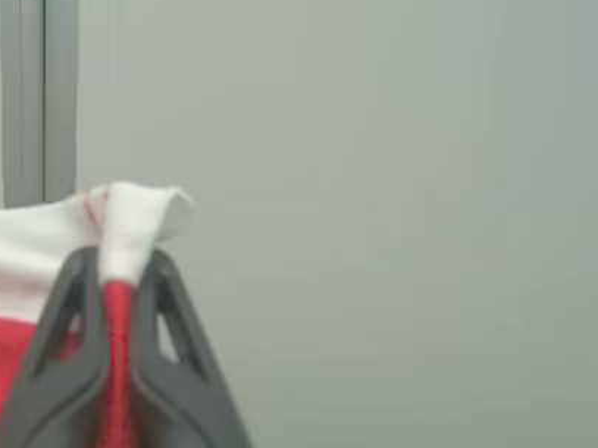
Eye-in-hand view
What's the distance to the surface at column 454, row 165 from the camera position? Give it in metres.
Somewhere near 0.601 m.
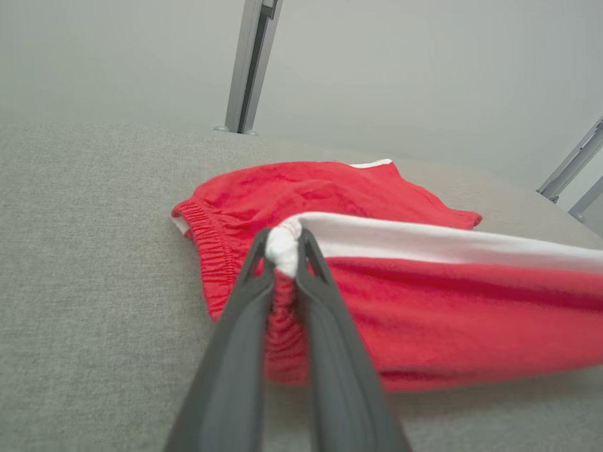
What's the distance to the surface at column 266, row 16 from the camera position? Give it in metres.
Somewhere near 0.557 m.
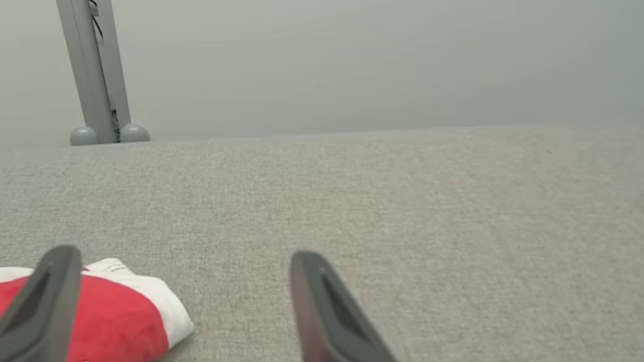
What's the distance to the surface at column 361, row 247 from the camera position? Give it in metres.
Somewhere near 0.283 m.
